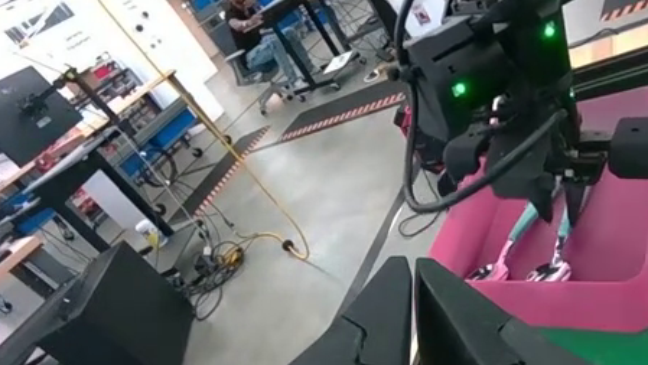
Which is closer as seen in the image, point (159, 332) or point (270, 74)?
point (159, 332)

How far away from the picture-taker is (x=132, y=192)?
10.771ft

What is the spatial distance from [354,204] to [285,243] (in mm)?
448

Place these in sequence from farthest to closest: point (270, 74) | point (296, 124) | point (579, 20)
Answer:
point (270, 74)
point (296, 124)
point (579, 20)

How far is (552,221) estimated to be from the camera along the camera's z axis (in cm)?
45.9

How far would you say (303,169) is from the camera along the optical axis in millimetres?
3426

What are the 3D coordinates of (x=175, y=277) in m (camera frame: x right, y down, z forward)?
(-0.892, 0.579, 2.910)

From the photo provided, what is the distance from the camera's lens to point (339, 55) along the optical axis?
190.24 inches

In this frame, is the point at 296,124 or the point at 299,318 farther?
the point at 296,124

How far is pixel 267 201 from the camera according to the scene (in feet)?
10.974

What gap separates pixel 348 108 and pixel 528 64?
141.79 inches

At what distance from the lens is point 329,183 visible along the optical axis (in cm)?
300.0

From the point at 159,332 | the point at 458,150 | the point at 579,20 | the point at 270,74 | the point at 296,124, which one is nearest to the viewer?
the point at 458,150

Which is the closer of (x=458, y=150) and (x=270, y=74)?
(x=458, y=150)

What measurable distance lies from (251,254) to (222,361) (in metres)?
0.777

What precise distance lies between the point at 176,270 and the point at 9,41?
325.2cm

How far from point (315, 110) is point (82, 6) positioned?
2.604 metres

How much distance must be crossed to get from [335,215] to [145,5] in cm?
373.0

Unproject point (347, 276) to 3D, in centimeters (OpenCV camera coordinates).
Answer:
(10.9, 43.1, 213.8)

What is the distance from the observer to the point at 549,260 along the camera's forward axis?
424 mm

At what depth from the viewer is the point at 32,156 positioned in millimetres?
2669

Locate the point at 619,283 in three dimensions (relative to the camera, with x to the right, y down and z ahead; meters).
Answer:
(0.201, 0.069, 0.298)

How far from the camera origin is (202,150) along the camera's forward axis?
5.049m
